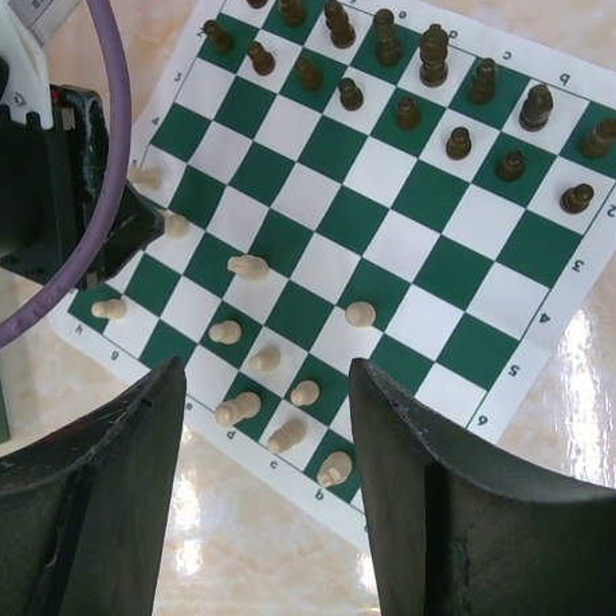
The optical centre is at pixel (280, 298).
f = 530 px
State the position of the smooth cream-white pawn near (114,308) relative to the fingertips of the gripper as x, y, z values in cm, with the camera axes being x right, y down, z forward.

(-12.0, -1.3, 24.4)

